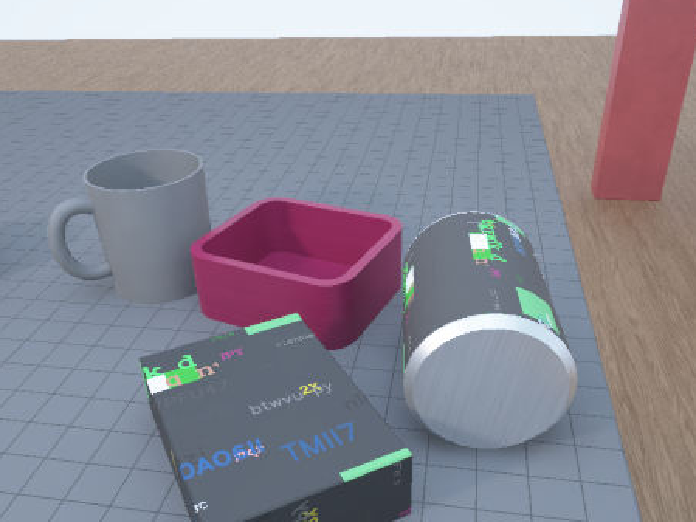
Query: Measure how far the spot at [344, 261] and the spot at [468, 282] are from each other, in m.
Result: 0.173
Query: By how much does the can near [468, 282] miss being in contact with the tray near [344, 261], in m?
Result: 0.018
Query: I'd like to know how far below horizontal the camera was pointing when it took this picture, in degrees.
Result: 28
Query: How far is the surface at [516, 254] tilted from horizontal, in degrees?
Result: 29
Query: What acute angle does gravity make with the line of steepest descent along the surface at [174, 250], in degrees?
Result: 2
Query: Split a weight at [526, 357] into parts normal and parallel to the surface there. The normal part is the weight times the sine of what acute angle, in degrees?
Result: 0
